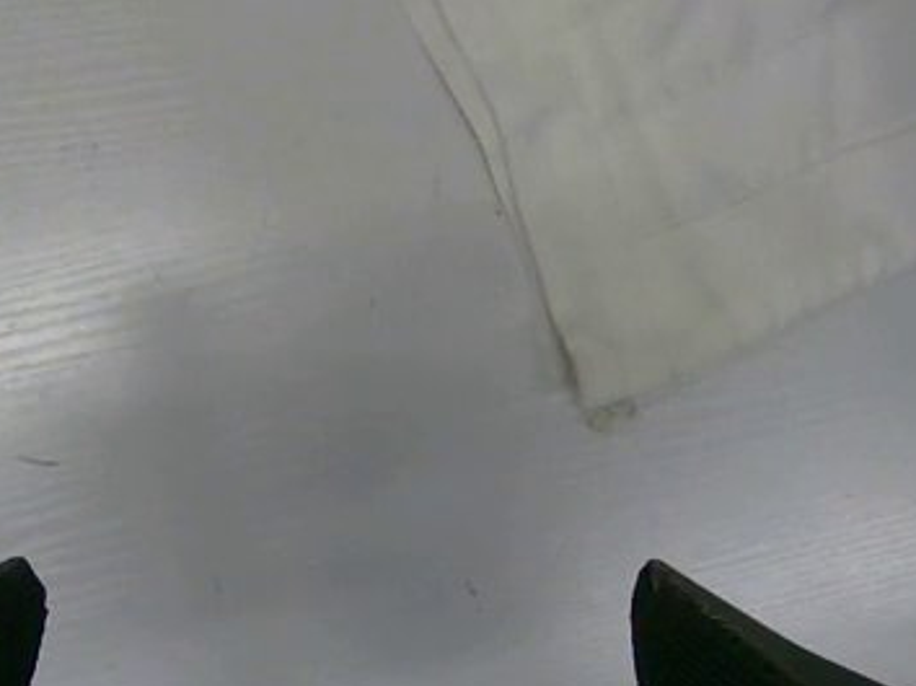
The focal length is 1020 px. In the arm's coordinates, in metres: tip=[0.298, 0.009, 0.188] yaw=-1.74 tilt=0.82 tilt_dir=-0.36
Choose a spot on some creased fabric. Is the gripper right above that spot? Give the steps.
Creased fabric: at (764, 71)
Spot straight below the gripper: (243, 467)
Offset right in the image ≈ 0.173 m
Offset up in the image ≈ 0.131 m
Image right, in the arm's axes = (cos(yaw), sin(yaw)) = (cos(-1.74), sin(-1.74)) = (-0.168, -0.986)
Image up, in the arm's axes = (-sin(yaw), cos(yaw)) = (0.986, -0.168)
Move = offset right × image right + offset up × image up = 0.173 × (-0.168, -0.986) + 0.131 × (0.986, -0.168) = (0.100, -0.193) m
Goal = tip + move = (0.298, 0.009) + (0.100, -0.193) = (0.398, -0.184) m
Length of the move = √(0.100² + (-0.193)²) = 0.217 m
Lined up (within 0.02 m)? 0.217 ≥ 0.02, so no
